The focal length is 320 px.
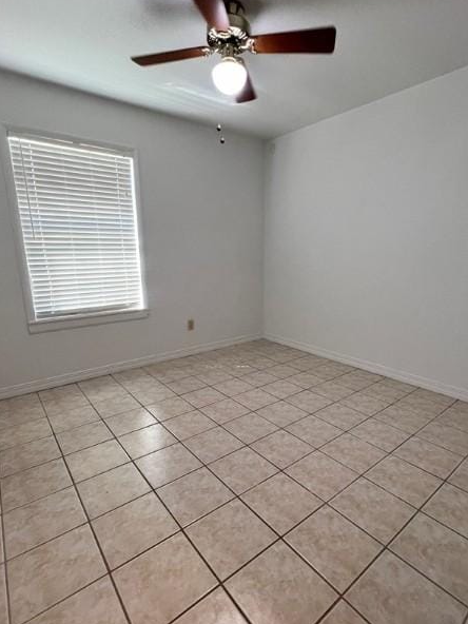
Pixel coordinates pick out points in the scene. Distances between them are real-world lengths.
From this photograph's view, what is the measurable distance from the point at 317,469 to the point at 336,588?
66 centimetres

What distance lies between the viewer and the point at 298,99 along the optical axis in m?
2.87

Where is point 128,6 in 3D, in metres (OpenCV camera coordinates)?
(-0.56, -1.64, 1.84)

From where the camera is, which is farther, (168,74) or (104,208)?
(104,208)

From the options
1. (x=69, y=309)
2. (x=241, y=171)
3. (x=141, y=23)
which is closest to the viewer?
(x=141, y=23)

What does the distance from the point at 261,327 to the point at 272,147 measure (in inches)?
89.0

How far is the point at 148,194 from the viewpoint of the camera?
3.32 metres

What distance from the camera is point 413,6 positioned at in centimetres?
175

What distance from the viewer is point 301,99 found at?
2870 mm

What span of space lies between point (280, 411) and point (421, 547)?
1264 mm

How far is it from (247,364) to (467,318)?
207 cm

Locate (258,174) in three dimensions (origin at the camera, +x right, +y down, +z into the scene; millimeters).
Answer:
(320, -1693, 4059)

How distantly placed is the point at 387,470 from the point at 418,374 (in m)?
1.38

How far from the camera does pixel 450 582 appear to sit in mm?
1165

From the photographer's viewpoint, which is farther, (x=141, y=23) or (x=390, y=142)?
(x=390, y=142)

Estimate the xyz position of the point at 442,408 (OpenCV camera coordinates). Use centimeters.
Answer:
(165, 77, 244)

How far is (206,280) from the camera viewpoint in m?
3.85

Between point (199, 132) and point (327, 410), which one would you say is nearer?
point (327, 410)

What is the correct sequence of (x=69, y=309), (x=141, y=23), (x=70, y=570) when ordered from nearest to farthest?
(x=70, y=570) < (x=141, y=23) < (x=69, y=309)

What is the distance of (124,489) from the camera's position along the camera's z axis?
67.5 inches

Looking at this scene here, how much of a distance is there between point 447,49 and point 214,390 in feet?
9.84

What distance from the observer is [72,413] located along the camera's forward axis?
253 centimetres

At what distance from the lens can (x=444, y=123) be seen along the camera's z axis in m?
2.49
